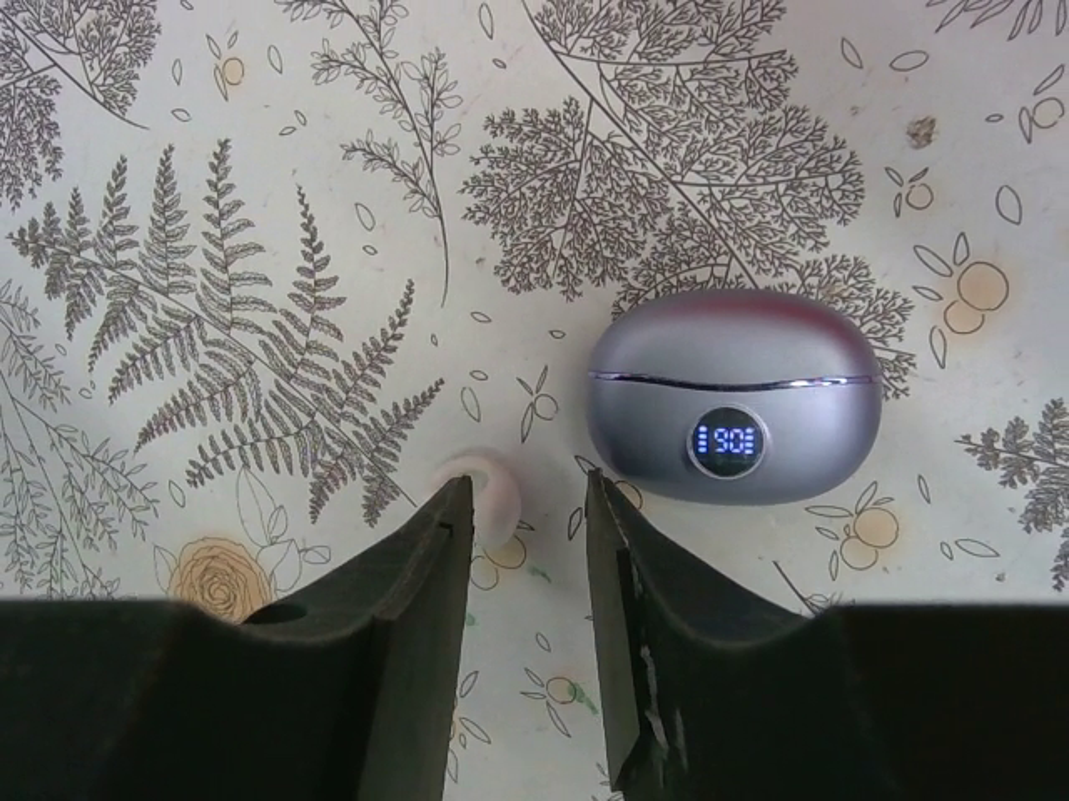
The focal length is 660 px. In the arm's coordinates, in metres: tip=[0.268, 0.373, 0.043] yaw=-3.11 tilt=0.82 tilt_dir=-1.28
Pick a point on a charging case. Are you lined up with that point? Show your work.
Charging case: at (732, 396)
Where the gripper would land, going straight down: (557, 470)
Error right in the picture ≈ 0.044 m
Error up in the picture ≈ 0.023 m
Picture right, in the arm's axes = (cos(yaw), sin(yaw)) = (cos(-3.11), sin(-3.11)) = (-1.000, -0.032)
Picture up, in the arm's axes = (-sin(yaw), cos(yaw)) = (0.032, -1.000)
Move = error right × picture right + error up × picture up = 0.044 × (-1.000, -0.032) + 0.023 × (0.032, -1.000) = (-0.043, -0.024) m
Target = tip + move = (0.268, 0.373) + (-0.043, -0.024) = (0.225, 0.349) m
Length of the move = √((-0.043)² + (-0.024)²) = 0.049 m
Lined up (within 0.02 m)? 0.049 ≥ 0.02, so no
